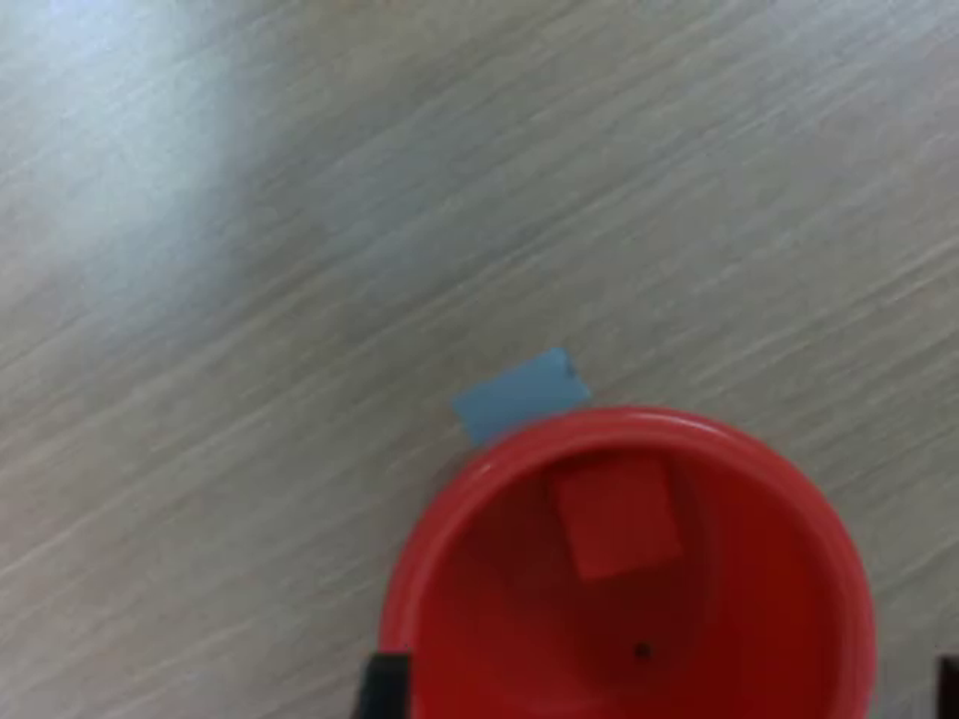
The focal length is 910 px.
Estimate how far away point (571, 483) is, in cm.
21.6
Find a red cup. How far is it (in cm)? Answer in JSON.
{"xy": [534, 607], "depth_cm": 24.5}
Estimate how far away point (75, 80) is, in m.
0.236
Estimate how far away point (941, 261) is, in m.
0.250
